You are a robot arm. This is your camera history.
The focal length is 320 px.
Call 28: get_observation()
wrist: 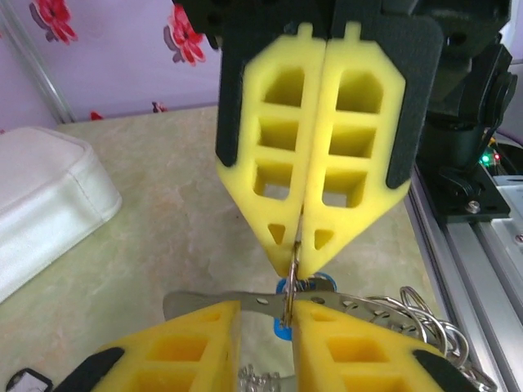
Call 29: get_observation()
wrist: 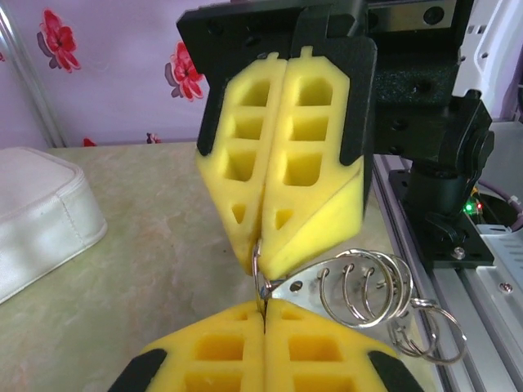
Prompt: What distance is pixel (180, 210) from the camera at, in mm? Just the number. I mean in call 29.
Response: 480

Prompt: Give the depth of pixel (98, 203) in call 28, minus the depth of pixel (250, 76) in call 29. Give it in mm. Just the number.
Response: 317

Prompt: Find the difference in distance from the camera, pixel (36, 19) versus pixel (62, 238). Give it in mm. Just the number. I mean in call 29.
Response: 267

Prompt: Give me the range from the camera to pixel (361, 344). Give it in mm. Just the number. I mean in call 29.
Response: 66

